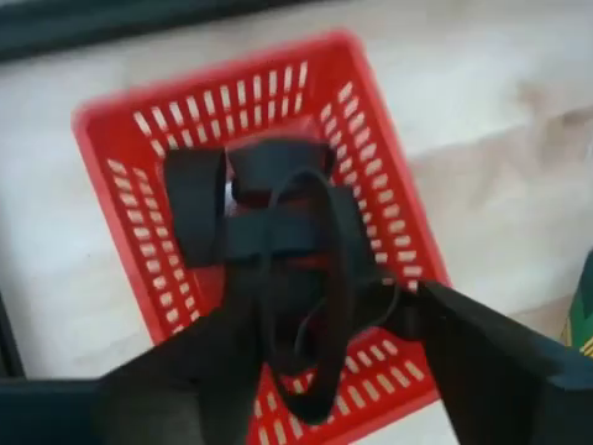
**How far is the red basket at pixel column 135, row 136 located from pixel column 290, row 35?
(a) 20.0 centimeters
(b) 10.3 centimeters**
(b) 10.3 centimeters

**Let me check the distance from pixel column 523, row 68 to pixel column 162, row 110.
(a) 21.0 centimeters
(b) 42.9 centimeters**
(a) 21.0 centimeters

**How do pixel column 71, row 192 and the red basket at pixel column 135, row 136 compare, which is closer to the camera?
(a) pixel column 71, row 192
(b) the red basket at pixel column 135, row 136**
(b) the red basket at pixel column 135, row 136

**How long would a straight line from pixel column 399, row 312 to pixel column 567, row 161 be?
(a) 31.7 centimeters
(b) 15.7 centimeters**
(b) 15.7 centimeters

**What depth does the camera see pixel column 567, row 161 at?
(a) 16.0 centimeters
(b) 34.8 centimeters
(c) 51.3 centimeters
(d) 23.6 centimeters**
(d) 23.6 centimeters

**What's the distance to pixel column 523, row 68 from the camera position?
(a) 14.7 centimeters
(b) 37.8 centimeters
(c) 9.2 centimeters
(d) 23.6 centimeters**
(d) 23.6 centimeters

